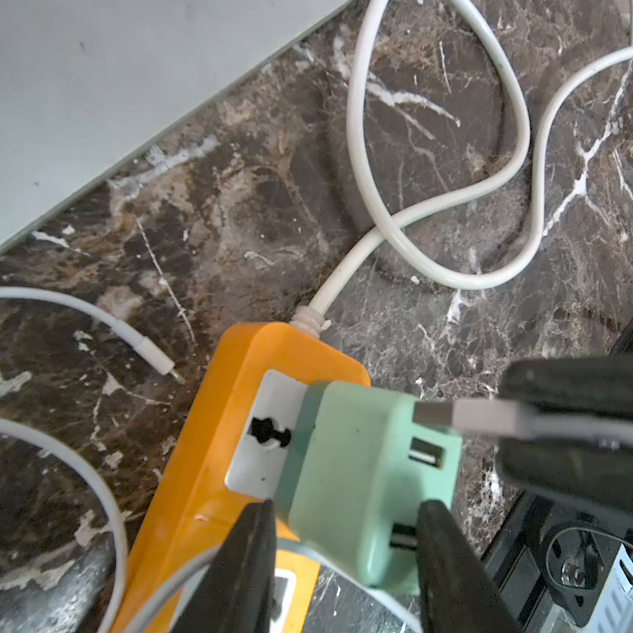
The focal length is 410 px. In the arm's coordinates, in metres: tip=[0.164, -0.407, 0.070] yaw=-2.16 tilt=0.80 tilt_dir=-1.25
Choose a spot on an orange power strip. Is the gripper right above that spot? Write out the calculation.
Orange power strip: pixel (197, 484)
Spot straight below the gripper: (340, 524)
Offset right in the image ≈ -0.024 m
Offset up in the image ≈ 0.003 m
Image right, in the arm's axes = (cos(yaw), sin(yaw)) = (cos(-2.16), sin(-2.16)) = (-0.556, -0.831)
Image up, in the arm's axes = (-sin(yaw), cos(yaw)) = (0.831, -0.556)
Move = offset right × image right + offset up × image up = -0.024 × (-0.556, -0.831) + 0.003 × (0.831, -0.556) = (0.016, 0.018) m
Goal = tip + move = (0.164, -0.407) + (0.016, 0.018) = (0.180, -0.389) m
Distance to move = √(0.016² + 0.018²) = 0.024 m
Lined up (within 0.02 m)? 0.024 ≥ 0.02, so no
